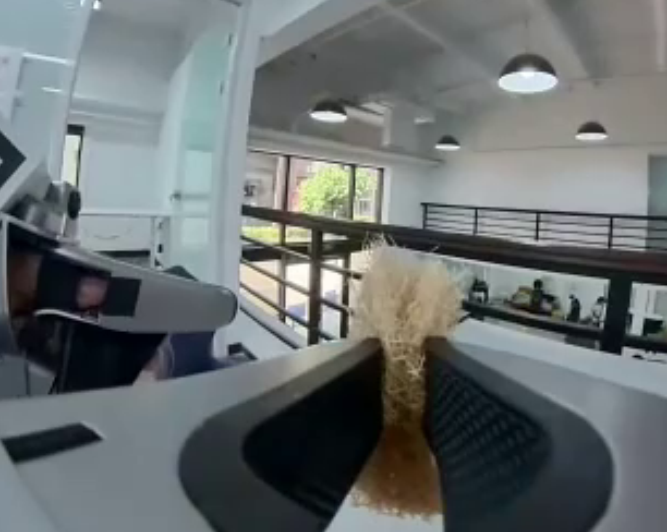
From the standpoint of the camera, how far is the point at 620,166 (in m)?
4.509

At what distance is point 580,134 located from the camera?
4.004 metres

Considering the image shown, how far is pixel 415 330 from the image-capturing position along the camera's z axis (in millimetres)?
112

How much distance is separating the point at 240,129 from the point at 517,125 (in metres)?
6.097

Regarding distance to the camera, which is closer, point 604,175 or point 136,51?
point 136,51

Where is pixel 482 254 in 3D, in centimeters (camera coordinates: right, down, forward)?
(47.8, -2.4, 99.9)

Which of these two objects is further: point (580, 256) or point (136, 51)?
point (136, 51)

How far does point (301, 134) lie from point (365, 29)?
7.082ft

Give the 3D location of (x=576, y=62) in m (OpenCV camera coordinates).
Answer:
(3.977, -3.255, 3.750)

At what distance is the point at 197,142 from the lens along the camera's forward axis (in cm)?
238.0

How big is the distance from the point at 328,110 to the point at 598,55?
180.97 inches

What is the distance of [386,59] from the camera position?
5.091 meters

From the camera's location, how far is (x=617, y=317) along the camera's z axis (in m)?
0.683

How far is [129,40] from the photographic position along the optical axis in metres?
1.663

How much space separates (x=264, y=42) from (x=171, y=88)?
75.5 cm

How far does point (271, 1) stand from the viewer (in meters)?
1.959

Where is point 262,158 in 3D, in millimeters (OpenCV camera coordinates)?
(-1416, -2010, 6170)

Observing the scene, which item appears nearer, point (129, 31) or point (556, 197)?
point (129, 31)

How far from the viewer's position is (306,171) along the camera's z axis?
6610 mm

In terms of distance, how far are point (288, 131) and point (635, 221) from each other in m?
6.668

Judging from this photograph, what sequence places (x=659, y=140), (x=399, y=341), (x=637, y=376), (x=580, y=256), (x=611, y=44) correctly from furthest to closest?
(x=659, y=140) > (x=611, y=44) > (x=580, y=256) > (x=637, y=376) > (x=399, y=341)

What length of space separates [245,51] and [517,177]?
20.453 ft

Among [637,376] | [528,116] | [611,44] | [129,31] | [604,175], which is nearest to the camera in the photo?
[637,376]
